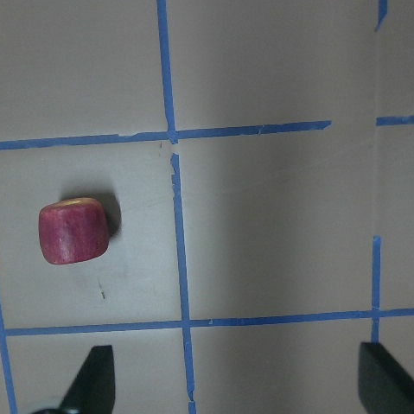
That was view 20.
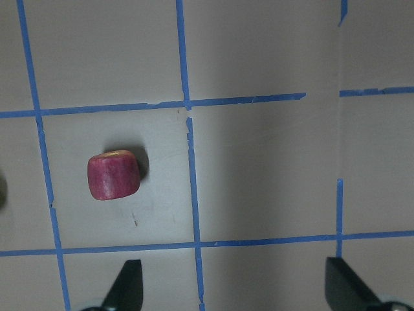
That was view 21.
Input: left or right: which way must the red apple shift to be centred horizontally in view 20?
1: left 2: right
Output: 2
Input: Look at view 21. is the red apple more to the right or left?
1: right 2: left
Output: 2
